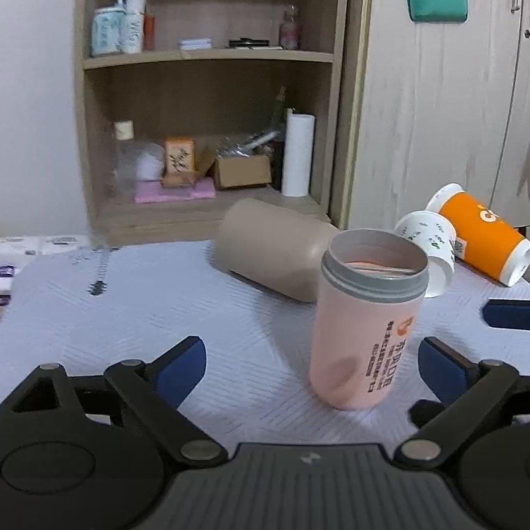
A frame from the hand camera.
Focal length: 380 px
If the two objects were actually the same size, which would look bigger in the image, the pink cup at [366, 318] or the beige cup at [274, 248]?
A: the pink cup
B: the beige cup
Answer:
A: the pink cup
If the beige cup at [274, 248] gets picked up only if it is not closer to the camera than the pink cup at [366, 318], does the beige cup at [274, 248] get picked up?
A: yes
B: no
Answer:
A: yes
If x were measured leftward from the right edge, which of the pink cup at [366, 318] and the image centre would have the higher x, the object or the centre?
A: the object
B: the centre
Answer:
B: the centre
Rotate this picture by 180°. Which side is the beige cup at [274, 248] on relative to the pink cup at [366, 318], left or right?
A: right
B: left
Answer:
A: right
